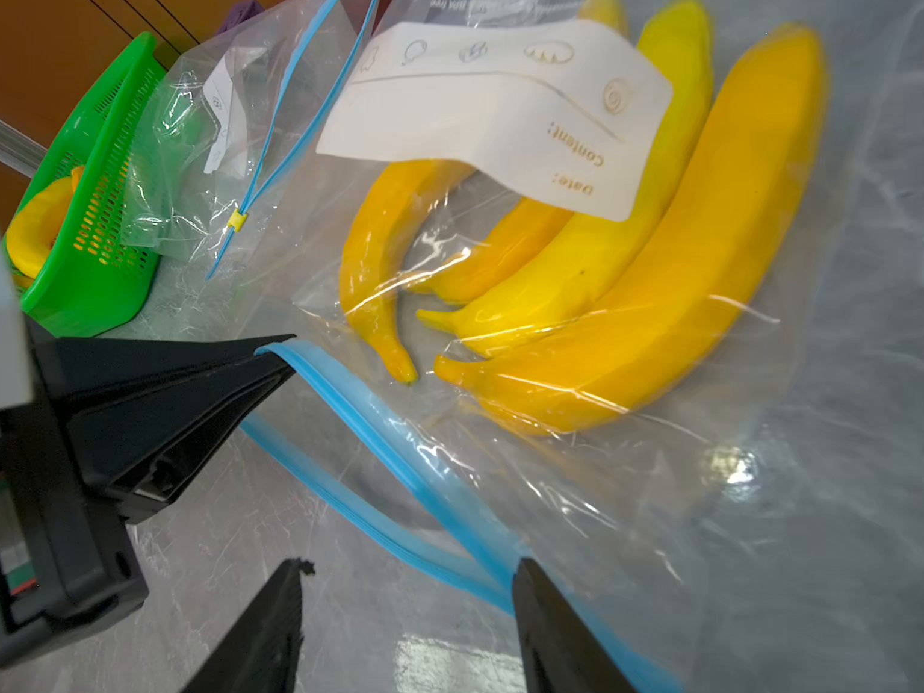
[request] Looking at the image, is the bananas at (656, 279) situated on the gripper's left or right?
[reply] right
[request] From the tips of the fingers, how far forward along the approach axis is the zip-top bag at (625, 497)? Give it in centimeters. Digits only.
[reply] 5.1
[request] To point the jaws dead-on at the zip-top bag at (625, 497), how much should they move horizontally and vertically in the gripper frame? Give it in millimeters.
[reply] right 81, down 26
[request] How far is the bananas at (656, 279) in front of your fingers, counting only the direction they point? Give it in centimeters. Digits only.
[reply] 8.1
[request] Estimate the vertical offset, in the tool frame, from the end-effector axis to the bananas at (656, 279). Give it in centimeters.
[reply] up 4.3
